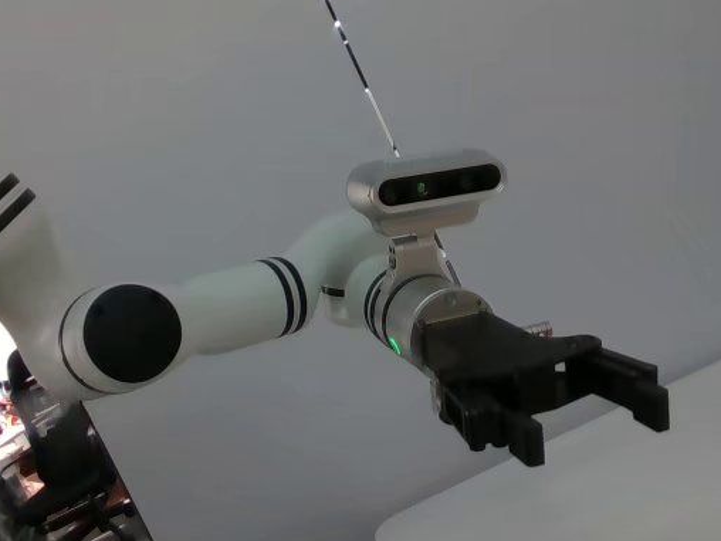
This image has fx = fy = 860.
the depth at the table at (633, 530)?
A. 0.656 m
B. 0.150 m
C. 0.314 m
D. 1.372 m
A
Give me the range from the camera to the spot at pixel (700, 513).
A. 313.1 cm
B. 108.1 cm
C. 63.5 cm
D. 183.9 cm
C
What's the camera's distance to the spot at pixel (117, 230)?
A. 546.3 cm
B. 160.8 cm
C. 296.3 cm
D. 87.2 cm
D
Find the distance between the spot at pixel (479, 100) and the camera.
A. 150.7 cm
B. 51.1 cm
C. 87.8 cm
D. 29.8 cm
C
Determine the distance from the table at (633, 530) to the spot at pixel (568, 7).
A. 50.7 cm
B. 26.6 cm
A
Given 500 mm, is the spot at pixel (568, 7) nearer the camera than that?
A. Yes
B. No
B
